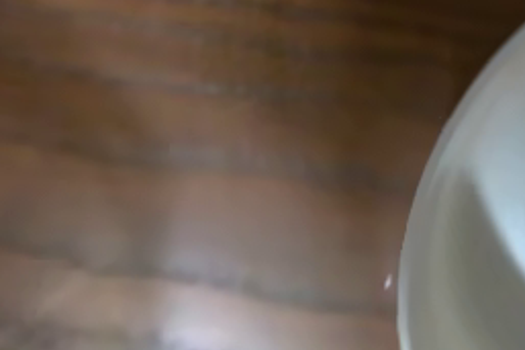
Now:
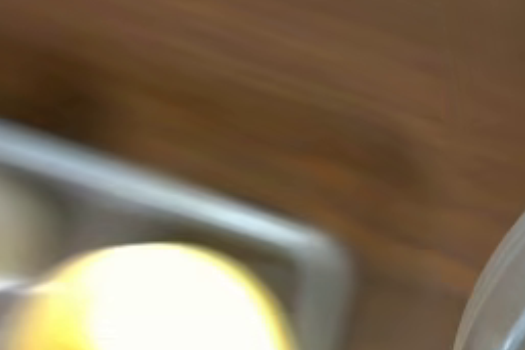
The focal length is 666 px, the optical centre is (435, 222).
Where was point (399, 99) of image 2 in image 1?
out of view
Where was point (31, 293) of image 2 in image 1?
out of view
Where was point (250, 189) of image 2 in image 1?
out of view
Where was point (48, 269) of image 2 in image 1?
out of view
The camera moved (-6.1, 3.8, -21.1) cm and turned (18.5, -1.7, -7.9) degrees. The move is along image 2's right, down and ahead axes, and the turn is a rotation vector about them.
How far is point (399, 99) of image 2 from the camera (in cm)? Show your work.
In image 1: out of view, so can't triangulate
Estimated depth ≈ 36.3 cm
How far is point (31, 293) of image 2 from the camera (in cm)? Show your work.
In image 1: out of view, so can't triangulate
Estimated depth ≈ 34.3 cm
